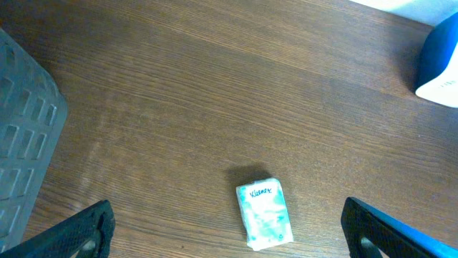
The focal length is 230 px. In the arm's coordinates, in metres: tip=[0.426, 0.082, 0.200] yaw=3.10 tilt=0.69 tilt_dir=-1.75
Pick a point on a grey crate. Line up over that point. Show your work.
Grey crate: pixel (32, 101)
Spot straight below the gripper: (210, 191)
Offset right in the picture ≈ -0.170 m
Offset up in the picture ≈ 0.082 m
Picture right, in the arm's axes = (cos(yaw), sin(yaw)) = (cos(3.10), sin(3.10)) = (-0.999, 0.042)
Picture up, in the arm's axes = (-sin(yaw), cos(yaw)) = (-0.042, -0.999)
Move = offset right × picture right + offset up × picture up = -0.170 × (-0.999, 0.042) + 0.082 × (-0.042, -0.999) = (0.166, -0.089) m
Target = tip + move = (0.426, 0.082) + (0.166, -0.089) = (0.592, -0.007) m
Distance to move = √(0.166² + (-0.089)²) = 0.188 m
Lined up before moving (within 0.02 m)? 0.188 ≥ 0.02, so no
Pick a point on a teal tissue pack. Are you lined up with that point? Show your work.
Teal tissue pack: pixel (260, 194)
Spot straight below the gripper: (210, 191)
Offset right in the picture ≈ 0.058 m
Offset up in the picture ≈ -0.002 m
Picture right, in the arm's axes = (cos(yaw), sin(yaw)) = (cos(3.10), sin(3.10)) = (-0.999, 0.042)
Picture up, in the arm's axes = (-sin(yaw), cos(yaw)) = (-0.042, -0.999)
Move = offset right × picture right + offset up × picture up = 0.058 × (-0.999, 0.042) + (-0.002) × (-0.042, -0.999) = (-0.058, 0.004) m
Target = tip + move = (0.426, 0.082) + (-0.058, 0.004) = (0.368, 0.086) m
Distance to move = √((-0.058)² + 0.004²) = 0.058 m
Lined up (within 0.02 m)? 0.058 ≥ 0.02, so no
